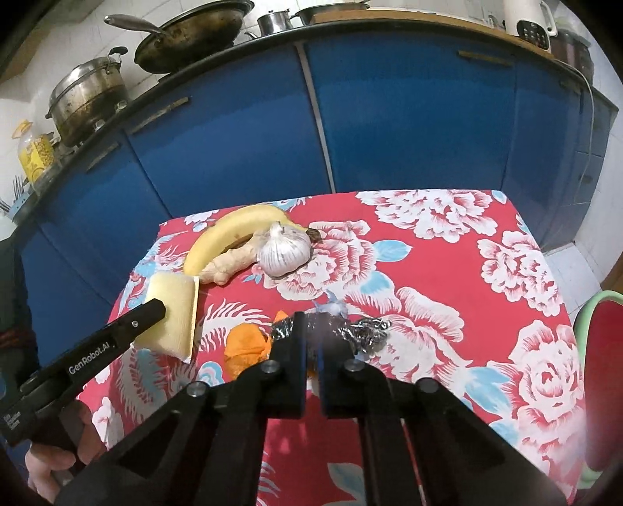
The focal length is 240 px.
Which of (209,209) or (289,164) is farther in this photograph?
(209,209)

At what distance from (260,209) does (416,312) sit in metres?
0.200

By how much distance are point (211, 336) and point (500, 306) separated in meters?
0.260

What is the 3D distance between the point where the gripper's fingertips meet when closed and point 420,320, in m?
0.095

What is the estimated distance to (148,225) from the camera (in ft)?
1.631

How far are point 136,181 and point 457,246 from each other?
595mm

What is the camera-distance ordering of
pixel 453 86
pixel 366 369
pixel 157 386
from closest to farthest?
1. pixel 366 369
2. pixel 157 386
3. pixel 453 86

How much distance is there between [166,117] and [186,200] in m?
0.193

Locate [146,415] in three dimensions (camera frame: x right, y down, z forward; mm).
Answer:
(-154, 149, 149)

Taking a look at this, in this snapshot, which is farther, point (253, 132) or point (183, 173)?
point (183, 173)

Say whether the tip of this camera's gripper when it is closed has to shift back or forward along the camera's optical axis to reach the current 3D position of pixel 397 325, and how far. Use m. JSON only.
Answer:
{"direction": "forward", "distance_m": 0.042}

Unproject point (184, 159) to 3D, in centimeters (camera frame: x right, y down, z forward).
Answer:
(-24.9, -19.6, 39.9)

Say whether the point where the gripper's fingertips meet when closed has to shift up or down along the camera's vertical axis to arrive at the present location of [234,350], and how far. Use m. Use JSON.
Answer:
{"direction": "down", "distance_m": 0.032}

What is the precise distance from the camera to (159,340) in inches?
6.37

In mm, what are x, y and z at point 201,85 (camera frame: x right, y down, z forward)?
(-188, -298, 302)

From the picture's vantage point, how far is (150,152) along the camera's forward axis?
0.374m

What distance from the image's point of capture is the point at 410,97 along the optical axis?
1.098 feet

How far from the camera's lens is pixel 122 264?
58.1 centimetres

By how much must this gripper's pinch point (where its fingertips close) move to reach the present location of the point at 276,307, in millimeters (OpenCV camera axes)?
(-31, 8, 81)

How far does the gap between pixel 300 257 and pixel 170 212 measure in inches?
16.78

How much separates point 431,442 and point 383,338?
0.110m

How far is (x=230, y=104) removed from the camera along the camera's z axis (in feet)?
1.104

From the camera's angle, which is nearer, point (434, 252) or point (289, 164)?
point (434, 252)

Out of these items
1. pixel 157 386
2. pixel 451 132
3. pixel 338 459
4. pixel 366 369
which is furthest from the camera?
pixel 451 132

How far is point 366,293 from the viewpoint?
0.198 meters

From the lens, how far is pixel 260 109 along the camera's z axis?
1.153ft

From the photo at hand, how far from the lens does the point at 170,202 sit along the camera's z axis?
46.6 cm
